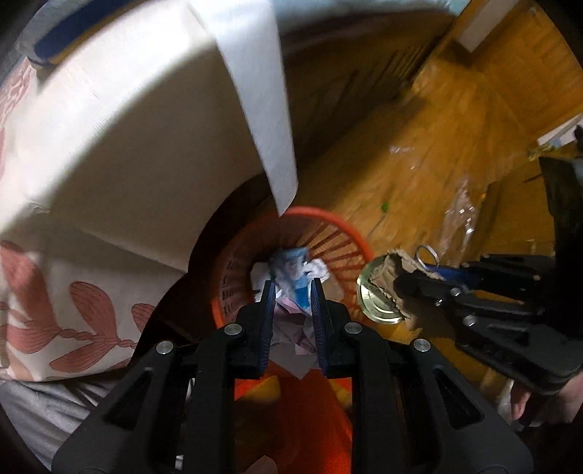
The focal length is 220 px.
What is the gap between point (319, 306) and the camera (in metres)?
0.094

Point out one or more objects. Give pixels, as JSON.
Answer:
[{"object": "can lid", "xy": [379, 299]}]

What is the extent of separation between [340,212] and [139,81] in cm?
59.0

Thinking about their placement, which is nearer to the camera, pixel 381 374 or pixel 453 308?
pixel 381 374

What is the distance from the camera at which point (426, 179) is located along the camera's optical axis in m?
0.676

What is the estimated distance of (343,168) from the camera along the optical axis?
2.121 feet

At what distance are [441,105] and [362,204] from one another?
763 mm

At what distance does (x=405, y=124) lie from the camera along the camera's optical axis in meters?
0.707

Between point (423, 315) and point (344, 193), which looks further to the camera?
point (344, 193)

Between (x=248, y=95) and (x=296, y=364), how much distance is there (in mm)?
154

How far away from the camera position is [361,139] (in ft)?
2.206

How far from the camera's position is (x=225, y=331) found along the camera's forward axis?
0.073m

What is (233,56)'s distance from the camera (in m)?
0.091

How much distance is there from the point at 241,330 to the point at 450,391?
0.077 m

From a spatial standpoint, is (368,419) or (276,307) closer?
(368,419)

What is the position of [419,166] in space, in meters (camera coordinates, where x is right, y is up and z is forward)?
(0.461, 0.246, 0.682)

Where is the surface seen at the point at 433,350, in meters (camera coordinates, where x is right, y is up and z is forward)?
(0.051, -0.041, 0.060)

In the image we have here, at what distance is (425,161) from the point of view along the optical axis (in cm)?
68.9
